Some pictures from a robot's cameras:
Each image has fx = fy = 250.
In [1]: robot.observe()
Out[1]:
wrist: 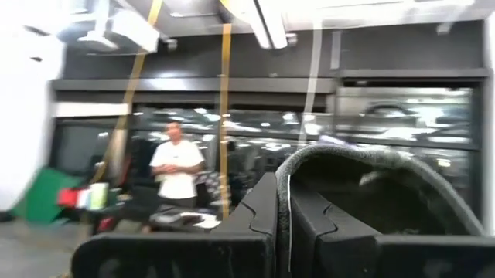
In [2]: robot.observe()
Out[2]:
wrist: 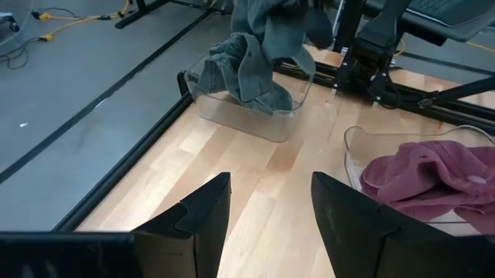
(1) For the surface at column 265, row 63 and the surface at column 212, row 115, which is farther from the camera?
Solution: the surface at column 212, row 115
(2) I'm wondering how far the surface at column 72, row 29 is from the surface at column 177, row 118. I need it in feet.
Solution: approx. 9.7 feet
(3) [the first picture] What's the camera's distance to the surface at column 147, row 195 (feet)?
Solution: approx. 8.2 feet
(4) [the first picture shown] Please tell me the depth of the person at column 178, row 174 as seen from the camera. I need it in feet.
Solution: approx. 9.2 feet
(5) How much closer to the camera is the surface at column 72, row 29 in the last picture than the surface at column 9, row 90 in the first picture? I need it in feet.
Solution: 4.0 feet
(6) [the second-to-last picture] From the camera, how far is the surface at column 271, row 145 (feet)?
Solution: approx. 11.5 feet
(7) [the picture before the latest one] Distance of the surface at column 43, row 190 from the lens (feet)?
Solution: approx. 14.4 feet
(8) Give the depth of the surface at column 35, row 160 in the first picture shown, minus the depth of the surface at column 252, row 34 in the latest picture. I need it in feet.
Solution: 13.3 feet
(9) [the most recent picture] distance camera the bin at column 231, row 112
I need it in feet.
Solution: approx. 1.8 feet
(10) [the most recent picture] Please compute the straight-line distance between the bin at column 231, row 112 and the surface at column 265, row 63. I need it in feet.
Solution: approx. 0.4 feet
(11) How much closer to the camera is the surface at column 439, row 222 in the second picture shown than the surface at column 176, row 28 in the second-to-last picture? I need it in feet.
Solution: 10.6 feet
